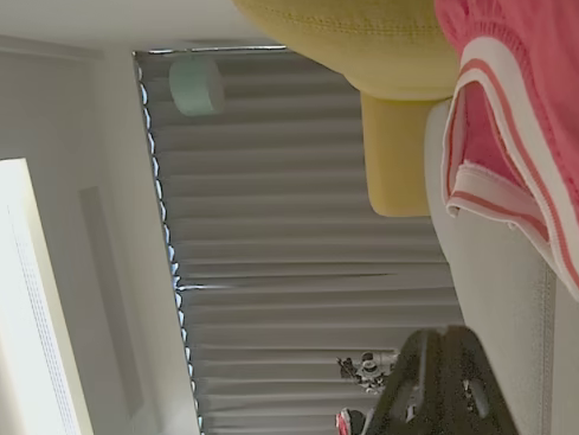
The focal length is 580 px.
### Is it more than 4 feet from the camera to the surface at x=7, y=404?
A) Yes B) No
A

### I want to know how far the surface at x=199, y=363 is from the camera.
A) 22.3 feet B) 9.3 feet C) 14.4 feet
C

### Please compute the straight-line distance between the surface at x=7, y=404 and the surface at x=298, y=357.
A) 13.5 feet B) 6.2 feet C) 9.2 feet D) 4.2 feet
B

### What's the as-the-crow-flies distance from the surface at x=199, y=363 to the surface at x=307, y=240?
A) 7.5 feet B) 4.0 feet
B

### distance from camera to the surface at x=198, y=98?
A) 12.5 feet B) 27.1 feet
A

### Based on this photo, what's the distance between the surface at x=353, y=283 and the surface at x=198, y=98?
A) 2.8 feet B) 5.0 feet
B

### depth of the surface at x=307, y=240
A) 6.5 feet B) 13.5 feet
B

